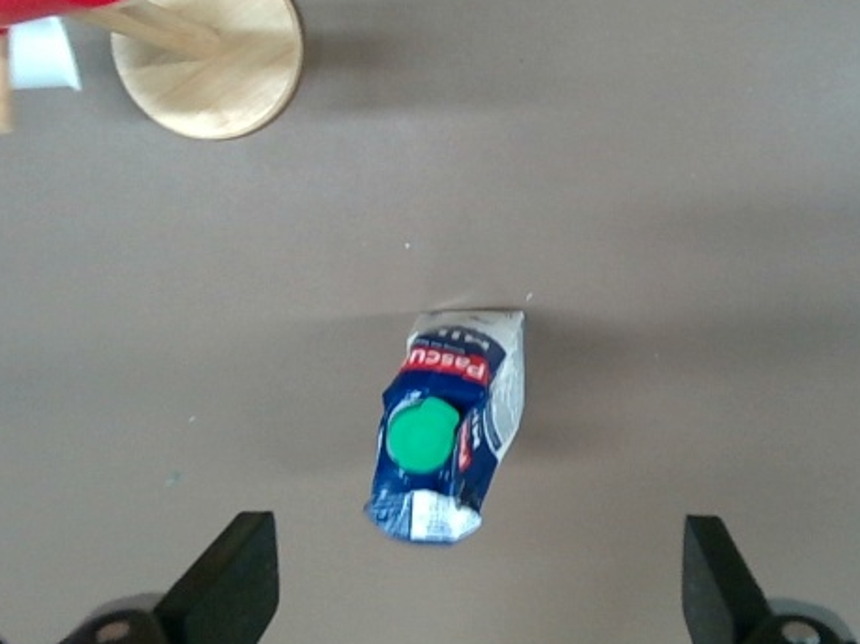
Input: How far in front of the end effector tip, along its axis, is the green cap at x=420, y=433 (m)? Tell me briefly.
Output: 0.17 meters in the pointing direction.
Input: Tell me if the green cap at x=420, y=433 is further right than the fingers.
Output: nope
